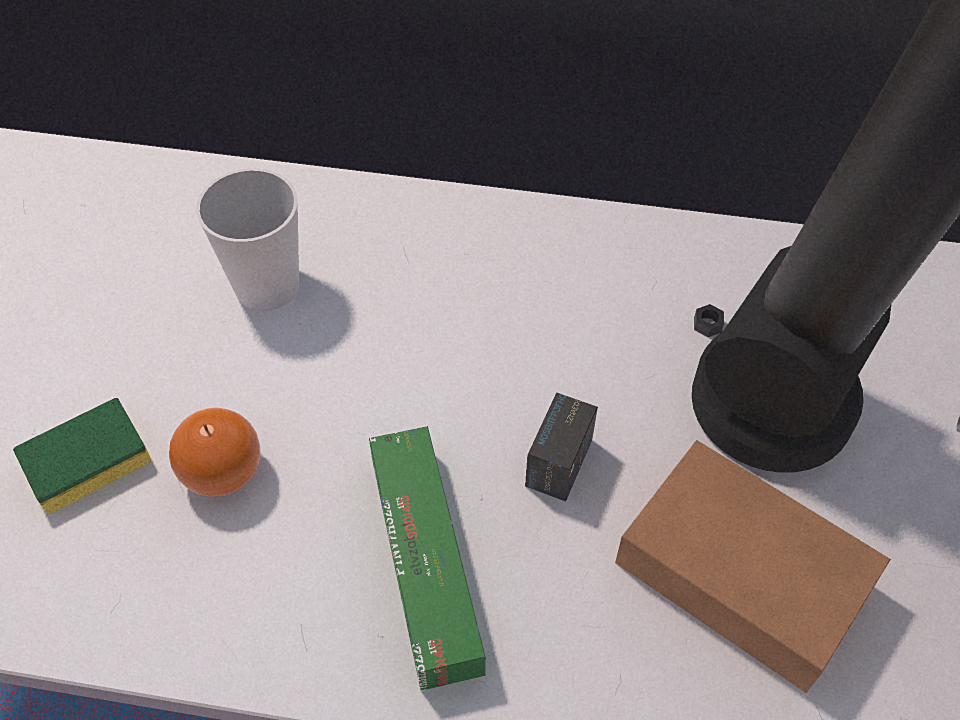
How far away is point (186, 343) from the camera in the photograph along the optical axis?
1002 mm

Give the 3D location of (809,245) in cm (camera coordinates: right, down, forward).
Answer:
(23.4, -8.1, 76.8)

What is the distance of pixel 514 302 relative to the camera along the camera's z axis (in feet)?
3.386

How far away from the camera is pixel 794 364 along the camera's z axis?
32.18 inches

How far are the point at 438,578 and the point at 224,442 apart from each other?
0.670 ft

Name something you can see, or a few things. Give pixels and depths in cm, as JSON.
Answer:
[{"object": "box", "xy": [427, 560], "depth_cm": 83.3}]

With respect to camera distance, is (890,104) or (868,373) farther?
(868,373)

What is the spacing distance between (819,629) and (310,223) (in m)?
0.615

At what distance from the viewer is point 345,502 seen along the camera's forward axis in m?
0.907

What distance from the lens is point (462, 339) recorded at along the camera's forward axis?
100.6 cm

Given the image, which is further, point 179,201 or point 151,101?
point 151,101

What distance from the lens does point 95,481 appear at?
2.958ft

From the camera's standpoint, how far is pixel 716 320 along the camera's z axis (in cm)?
101.5

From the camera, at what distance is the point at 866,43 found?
1177 mm

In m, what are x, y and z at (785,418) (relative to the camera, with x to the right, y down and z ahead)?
(0.246, 0.047, 0.869)

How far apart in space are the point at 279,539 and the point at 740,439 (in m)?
0.392

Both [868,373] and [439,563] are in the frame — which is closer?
[439,563]

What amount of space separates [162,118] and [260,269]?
586mm
